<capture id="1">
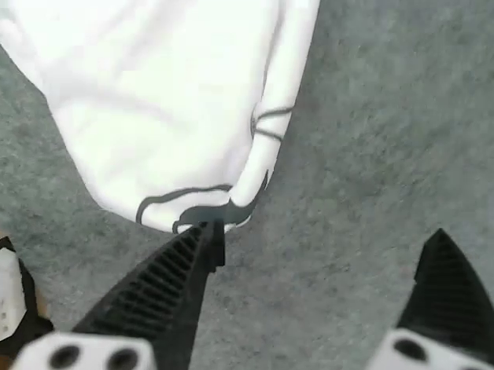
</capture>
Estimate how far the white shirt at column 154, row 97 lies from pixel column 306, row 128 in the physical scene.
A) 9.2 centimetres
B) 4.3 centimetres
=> A)
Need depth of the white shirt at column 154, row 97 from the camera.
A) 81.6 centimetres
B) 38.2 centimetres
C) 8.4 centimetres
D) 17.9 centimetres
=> D)
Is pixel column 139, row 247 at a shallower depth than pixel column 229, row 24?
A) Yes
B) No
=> B)
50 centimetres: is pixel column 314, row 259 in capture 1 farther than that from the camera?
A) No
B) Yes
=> A)
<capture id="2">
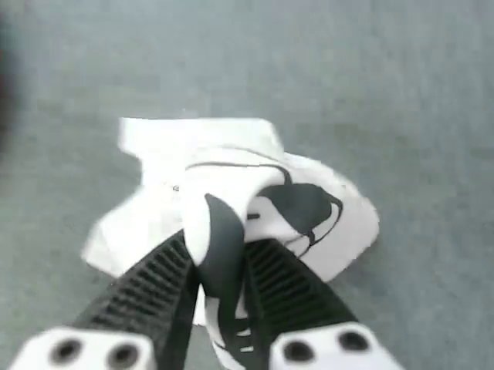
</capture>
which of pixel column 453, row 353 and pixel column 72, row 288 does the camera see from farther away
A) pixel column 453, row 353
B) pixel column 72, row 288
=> B)
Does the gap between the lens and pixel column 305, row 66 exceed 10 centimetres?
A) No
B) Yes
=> B)
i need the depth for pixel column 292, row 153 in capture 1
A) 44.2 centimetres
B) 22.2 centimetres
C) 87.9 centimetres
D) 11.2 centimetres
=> B)
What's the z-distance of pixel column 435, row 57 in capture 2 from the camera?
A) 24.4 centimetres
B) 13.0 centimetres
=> A)
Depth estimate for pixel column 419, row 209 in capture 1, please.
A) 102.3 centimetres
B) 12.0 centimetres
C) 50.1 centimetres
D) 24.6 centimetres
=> D)
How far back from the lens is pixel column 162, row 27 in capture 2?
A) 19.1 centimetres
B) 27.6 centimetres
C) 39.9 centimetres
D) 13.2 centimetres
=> B)
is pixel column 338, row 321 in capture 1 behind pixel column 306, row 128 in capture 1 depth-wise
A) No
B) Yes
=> B)
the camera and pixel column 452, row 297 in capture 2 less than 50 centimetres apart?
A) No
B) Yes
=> B)
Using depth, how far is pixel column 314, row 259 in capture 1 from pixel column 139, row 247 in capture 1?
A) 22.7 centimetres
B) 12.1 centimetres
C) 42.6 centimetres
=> B)
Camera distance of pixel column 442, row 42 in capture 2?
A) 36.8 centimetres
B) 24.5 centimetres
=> B)
